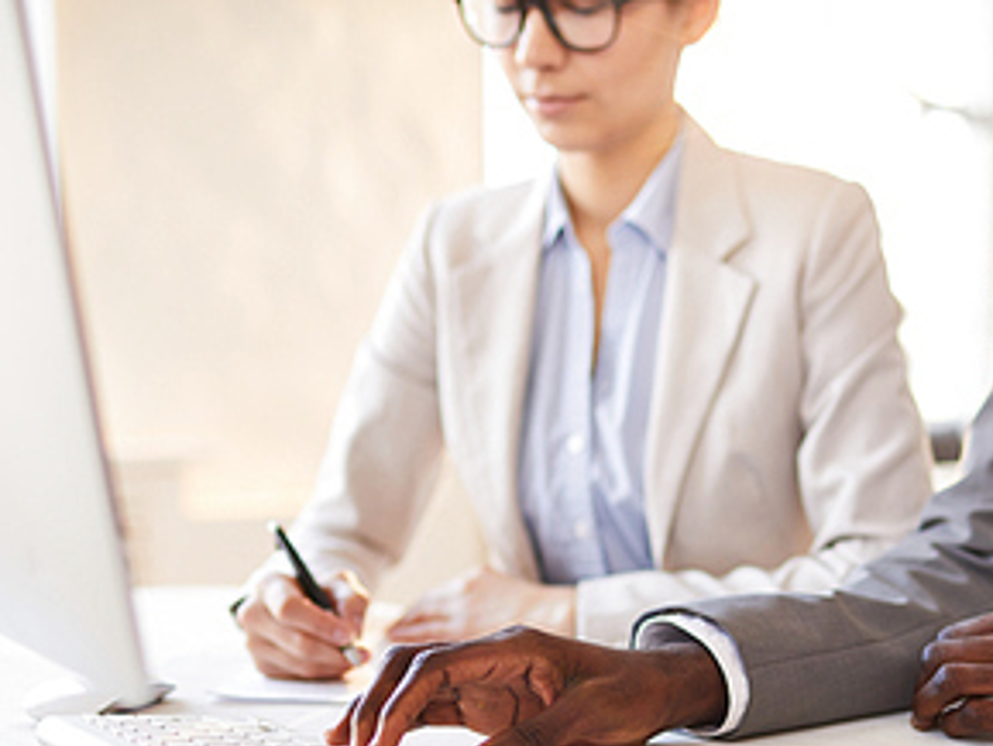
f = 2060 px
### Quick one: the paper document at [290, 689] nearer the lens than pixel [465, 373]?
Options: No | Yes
Yes

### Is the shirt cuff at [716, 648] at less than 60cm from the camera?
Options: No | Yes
No

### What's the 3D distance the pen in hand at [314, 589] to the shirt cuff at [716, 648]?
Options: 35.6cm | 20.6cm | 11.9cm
35.6cm

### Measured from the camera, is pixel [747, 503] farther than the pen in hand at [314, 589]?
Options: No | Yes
Yes

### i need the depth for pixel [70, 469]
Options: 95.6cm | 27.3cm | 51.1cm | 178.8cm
95.6cm

